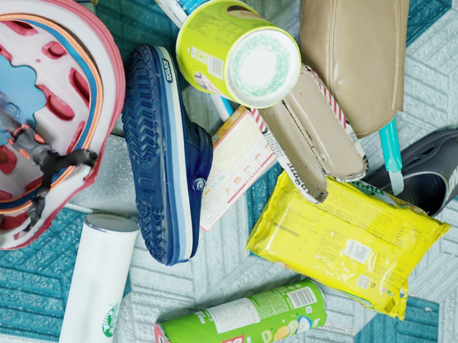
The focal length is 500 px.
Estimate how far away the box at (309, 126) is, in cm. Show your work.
Edge pixels: (301, 66), (365, 173)
Real span across the line of sight ~ 14.7 cm
Apparent span = sqrt((365 - 301)**2 + (173 - 66)**2) = 125 px
Distance = focal length * real span / apparent span = 500 * 14.7 / 125 = 58.8 cm
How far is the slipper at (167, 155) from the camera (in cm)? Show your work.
Edge pixels: (149, 44), (185, 261)
Real span across the line of sight ~ 25.0 cm
Apparent span = sqrt((185 - 149)**2 + (261 - 44)**2) = 220 px
Distance = focal length * real span / apparent span = 500 * 25.0 / 220 = 56.8 cm
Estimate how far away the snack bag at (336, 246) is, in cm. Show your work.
Edge pixels: (271, 195), (417, 264)
Real span across the line of sight ~ 21.7 cm
Apparent span = sqrt((417 - 271)**2 + (264 - 195)**2) = 161 px
Distance = focal length * real span / apparent span = 500 * 21.7 / 161 = 67.4 cm
